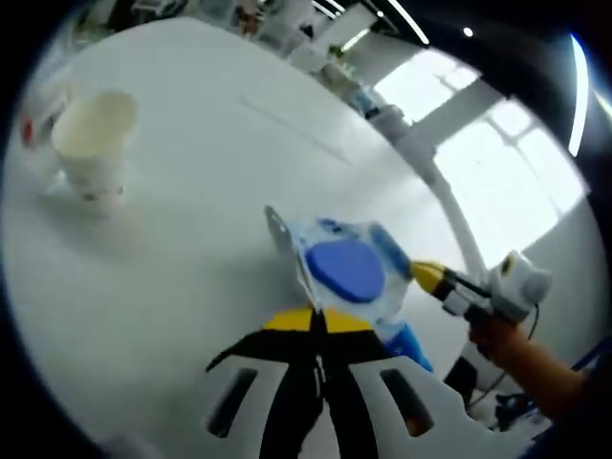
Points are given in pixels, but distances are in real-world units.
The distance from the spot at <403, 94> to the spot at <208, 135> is 409.6cm.
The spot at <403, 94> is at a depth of 302.0cm.
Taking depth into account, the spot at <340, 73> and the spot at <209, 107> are 342.3cm apart.
